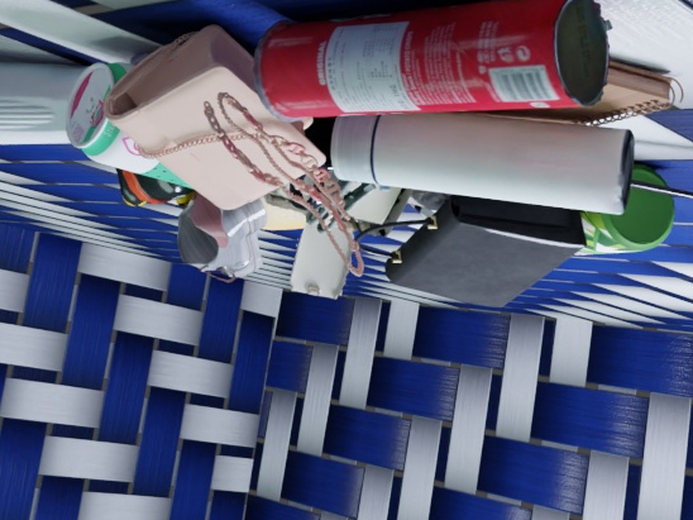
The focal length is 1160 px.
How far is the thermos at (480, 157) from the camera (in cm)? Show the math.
Opposite edges: (331, 138), (631, 174)
Physical span parallel to the image plane ≈ 23.9 cm
Apparent span = √((631 − 331)² + (174 − 138)²) = 302 px
Distance = focal length × physical span / apparent span = 1160 × 23.9 / 302 = 91.8 cm
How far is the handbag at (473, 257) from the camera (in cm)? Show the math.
Opposite edges: (386, 274), (579, 212)
Physical span parallel to the image plane ≈ 20.3 cm
Apparent span = √((579 − 386)² + (274 − 212)²) = 203 px
Distance = focal length × physical span / apparent span = 1160 × 20.3 / 203 = 116.0 cm
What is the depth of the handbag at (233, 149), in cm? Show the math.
Opposite edges: (147, 54), (362, 271)
Physical span parallel to the image plane ≈ 23.1 cm
Apparent span = √((362 − 147)² + (271 − 54)²) = 305 px
Distance = focal length × physical span / apparent span = 1160 × 23.1 / 305 = 87.9 cm
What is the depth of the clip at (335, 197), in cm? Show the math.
Opposite edges: (311, 186), (376, 187)
Physical span parallel to the image plane ≈ 6.5 cm
Apparent span = √((376 − 311)² + (187 − 186)²) = 65 px
Distance = focal length × physical span / apparent span = 1160 × 6.5 / 65 = 116.0 cm
